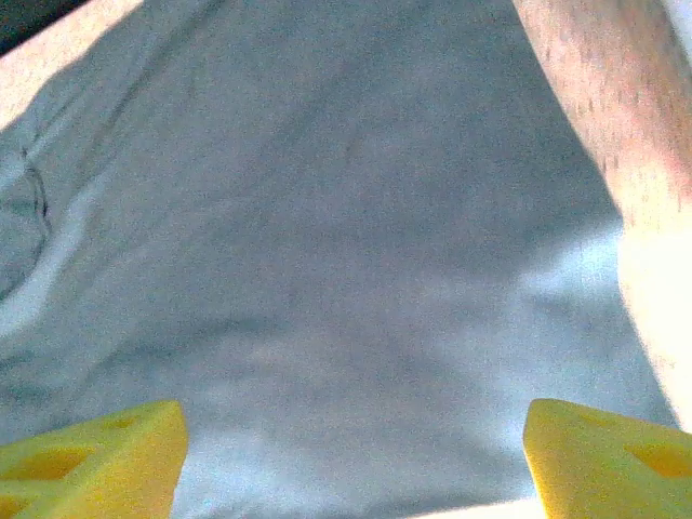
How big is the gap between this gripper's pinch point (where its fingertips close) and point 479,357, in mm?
188

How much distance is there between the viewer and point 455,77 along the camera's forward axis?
267mm

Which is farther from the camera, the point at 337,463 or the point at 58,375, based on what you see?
the point at 58,375

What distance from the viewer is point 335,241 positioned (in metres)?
0.29

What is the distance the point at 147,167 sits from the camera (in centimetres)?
32.6

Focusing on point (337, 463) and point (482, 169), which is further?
point (337, 463)

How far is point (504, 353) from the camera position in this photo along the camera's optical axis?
0.26 m

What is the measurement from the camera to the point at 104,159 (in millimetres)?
337

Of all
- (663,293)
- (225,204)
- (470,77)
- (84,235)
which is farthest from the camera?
(84,235)

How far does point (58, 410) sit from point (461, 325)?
0.33m

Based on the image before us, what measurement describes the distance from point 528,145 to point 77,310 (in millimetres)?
358

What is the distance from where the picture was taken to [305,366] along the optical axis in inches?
11.44

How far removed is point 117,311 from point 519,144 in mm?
316

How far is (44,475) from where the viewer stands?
7.1 centimetres

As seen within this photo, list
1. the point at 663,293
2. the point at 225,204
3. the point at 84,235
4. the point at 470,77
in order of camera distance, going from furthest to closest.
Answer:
1. the point at 84,235
2. the point at 225,204
3. the point at 470,77
4. the point at 663,293

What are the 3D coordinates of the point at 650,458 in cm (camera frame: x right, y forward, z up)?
(5.1, 7.0, -3.3)

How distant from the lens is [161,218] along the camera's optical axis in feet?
1.06

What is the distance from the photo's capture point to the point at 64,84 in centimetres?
34.9

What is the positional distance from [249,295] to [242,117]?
5.08 inches

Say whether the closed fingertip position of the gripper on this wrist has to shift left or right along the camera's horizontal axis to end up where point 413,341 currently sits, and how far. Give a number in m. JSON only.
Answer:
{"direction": "right", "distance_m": 0.041}

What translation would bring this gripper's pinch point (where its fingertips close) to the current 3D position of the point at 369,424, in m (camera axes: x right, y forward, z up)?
(0.013, 0.186, -0.071)

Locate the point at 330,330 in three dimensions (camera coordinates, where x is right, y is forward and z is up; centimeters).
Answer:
(-1.2, 28.6, -4.5)

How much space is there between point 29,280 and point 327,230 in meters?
0.27

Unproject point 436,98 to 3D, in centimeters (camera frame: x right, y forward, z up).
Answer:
(5.7, 27.0, 10.6)

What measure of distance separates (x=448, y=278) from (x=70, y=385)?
0.31m

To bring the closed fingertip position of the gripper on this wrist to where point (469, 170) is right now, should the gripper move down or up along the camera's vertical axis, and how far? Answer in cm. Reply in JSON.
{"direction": "up", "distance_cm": 9.3}

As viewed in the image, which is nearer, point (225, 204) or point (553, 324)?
point (553, 324)
